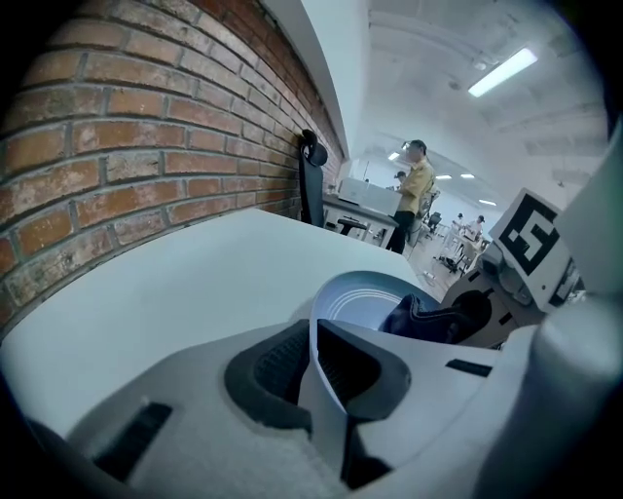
Question: How much greater is the camera distance to pixel (207,165) than to pixel (239,302)? Use centimetres. Digits only.
Answer: 11.5

Question: Based on this photo, what's the distance between pixel (327,235) and pixel (254,140)? Use centimetres. Digits only.
Answer: 41.6

Question: Is pixel (254,140) nearer the camera than pixel (444,289) is? Return a boolean.
Answer: True

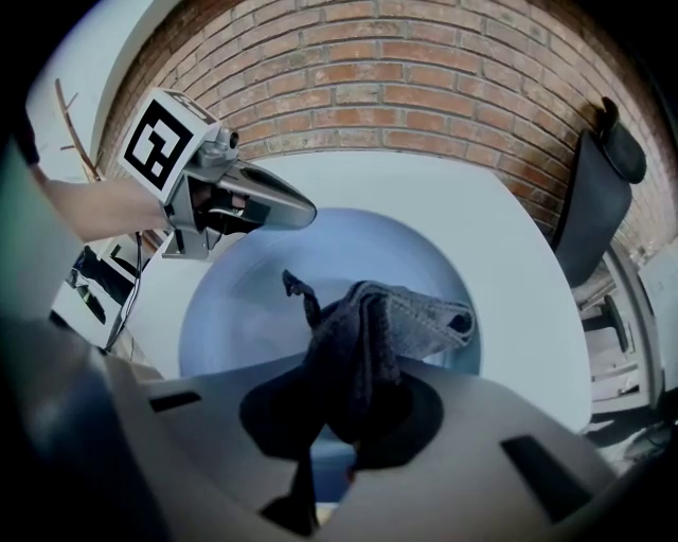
Question: How much greater is the camera distance to pixel (397,144) than to pixel (444,229)? Use centimetres. Digits only.
Answer: 15.3

Question: Based on this photo, what's the distance between pixel (425,160) and pixel (431,180)? Use centimetres. Digits only.
Answer: 12.3

Question: Is pixel (203,237) nearer the camera than pixel (431,180) is? Return a boolean.
Answer: True

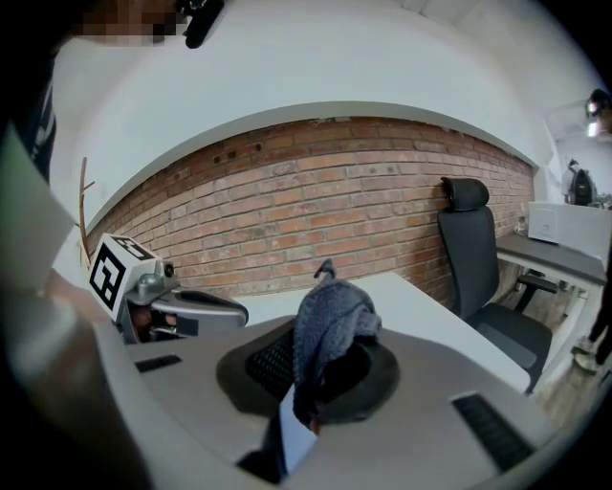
Question: How much greater is the camera distance to pixel (208,157) than to the cloth at (330,321)? Use centimetres. Digits only.
Answer: 43.7

Question: Based on this photo, what's the distance between the cloth at (330,321) and pixel (251,307)? Use centimetres. Digits only.
Answer: 55.9

